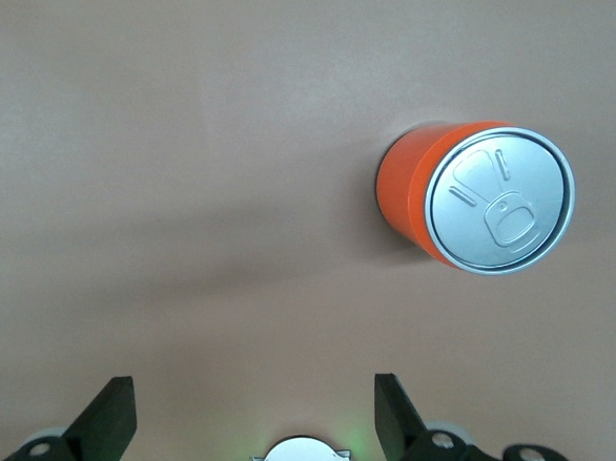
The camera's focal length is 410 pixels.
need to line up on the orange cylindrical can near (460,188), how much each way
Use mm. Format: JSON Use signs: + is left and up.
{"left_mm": -205, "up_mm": 75}
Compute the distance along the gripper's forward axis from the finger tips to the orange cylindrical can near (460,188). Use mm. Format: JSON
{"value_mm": 280}
